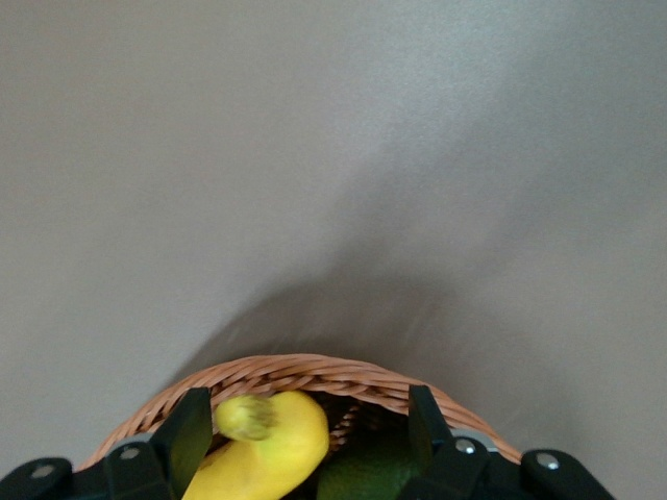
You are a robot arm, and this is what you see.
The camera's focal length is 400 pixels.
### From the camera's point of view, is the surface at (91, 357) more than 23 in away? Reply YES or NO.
NO.

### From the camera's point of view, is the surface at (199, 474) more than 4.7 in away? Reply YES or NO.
YES.

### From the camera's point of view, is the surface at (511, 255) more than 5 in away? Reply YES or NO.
YES.

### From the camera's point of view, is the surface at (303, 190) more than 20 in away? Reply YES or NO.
NO.

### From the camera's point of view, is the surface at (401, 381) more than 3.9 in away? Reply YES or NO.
YES.

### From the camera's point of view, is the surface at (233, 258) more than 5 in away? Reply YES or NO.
YES.

